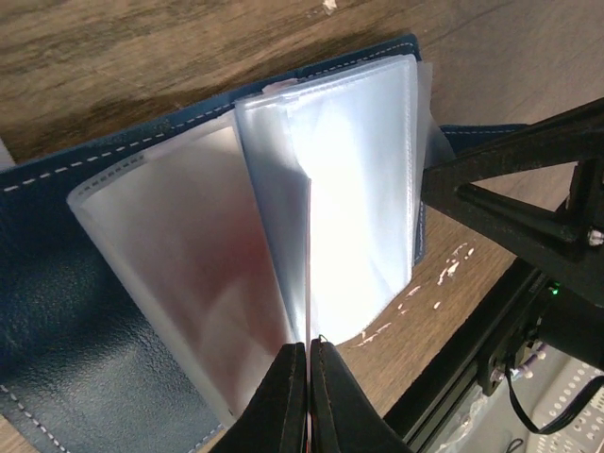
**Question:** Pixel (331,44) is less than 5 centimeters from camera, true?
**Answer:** no

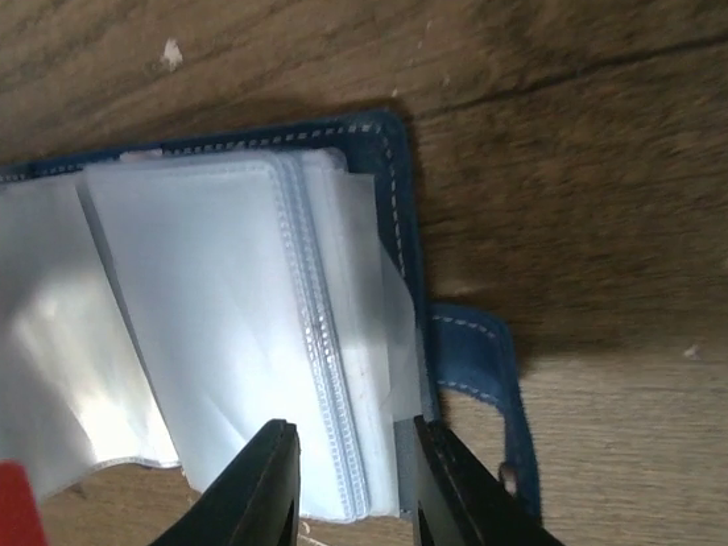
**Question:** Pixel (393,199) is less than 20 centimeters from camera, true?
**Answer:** yes

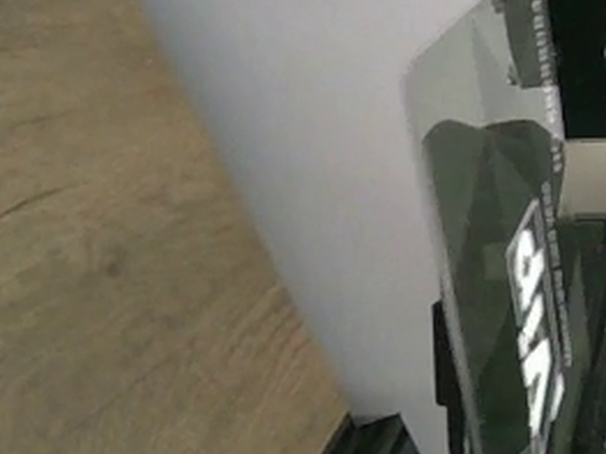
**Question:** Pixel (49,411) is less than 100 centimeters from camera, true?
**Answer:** yes

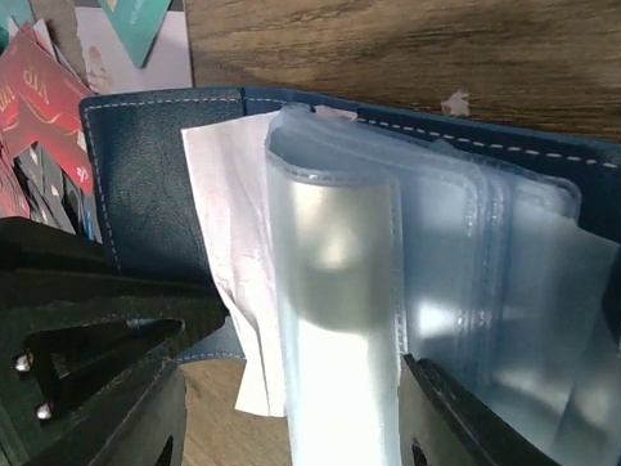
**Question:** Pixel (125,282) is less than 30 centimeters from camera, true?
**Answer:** yes

